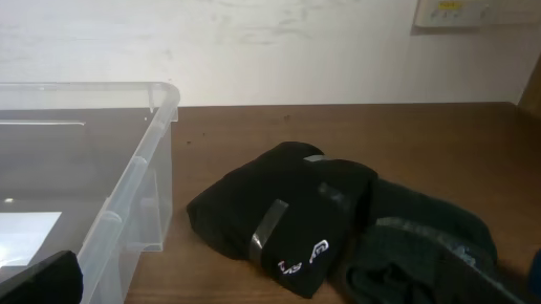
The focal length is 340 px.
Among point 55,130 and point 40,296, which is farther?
point 55,130

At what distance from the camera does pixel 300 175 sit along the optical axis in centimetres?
35.0

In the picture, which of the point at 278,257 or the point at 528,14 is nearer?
the point at 278,257

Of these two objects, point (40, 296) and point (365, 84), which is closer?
point (40, 296)

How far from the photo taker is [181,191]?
15.72 inches

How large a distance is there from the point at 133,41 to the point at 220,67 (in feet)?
0.493

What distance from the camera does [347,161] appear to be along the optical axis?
1.315 feet

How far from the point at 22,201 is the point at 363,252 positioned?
1.172 feet

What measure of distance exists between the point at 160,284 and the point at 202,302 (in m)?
0.041

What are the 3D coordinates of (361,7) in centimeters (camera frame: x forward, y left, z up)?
(56.3, -14.7, 23.6)

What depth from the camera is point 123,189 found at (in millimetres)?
194

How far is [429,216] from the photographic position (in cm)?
33.2

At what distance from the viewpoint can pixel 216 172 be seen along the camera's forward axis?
0.439m

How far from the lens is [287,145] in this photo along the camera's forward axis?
1.405 ft

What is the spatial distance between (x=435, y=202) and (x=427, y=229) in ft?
0.168

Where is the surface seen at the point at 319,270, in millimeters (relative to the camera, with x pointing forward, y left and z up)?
(282, -39, -96)

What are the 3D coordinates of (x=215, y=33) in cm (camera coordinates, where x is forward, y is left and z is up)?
(55.3, 9.2, 19.7)

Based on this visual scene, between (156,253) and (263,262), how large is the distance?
0.106 metres

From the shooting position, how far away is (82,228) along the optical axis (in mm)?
329

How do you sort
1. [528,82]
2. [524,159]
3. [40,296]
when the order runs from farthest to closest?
[528,82]
[524,159]
[40,296]

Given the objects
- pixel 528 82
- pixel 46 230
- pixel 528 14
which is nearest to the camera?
pixel 46 230

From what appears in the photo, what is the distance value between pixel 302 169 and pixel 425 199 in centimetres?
12.6

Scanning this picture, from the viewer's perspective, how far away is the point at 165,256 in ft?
1.024
